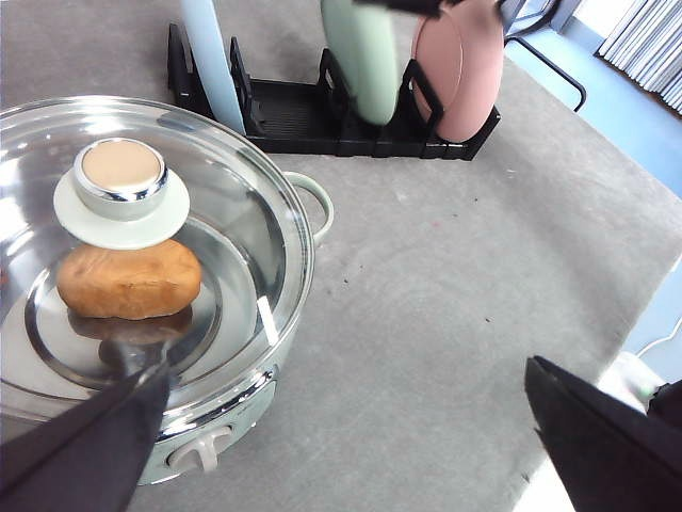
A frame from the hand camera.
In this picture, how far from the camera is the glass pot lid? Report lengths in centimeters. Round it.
~41 cm.
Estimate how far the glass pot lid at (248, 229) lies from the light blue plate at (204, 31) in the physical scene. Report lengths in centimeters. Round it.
~17 cm.
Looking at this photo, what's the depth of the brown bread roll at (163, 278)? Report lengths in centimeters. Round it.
~34 cm.
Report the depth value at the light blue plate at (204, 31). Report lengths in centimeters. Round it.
~41 cm.
